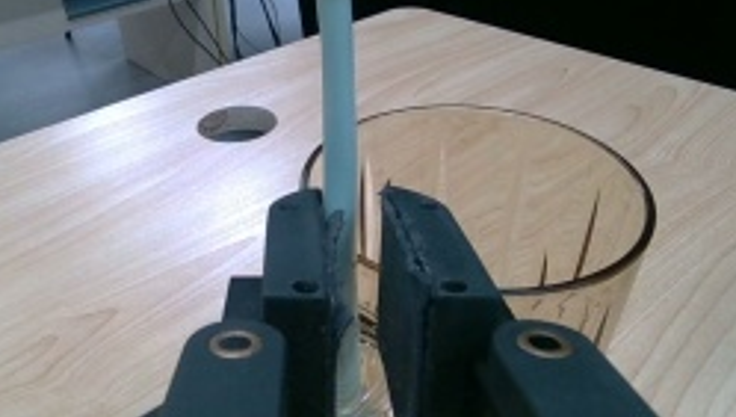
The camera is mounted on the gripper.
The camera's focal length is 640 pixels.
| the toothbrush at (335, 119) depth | 9.6cm |
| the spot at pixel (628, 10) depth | 98.4cm |
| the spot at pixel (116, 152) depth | 36.5cm |
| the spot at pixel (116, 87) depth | 194.8cm |
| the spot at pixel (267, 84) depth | 44.5cm |
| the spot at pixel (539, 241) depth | 19.1cm |
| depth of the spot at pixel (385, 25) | 54.7cm |
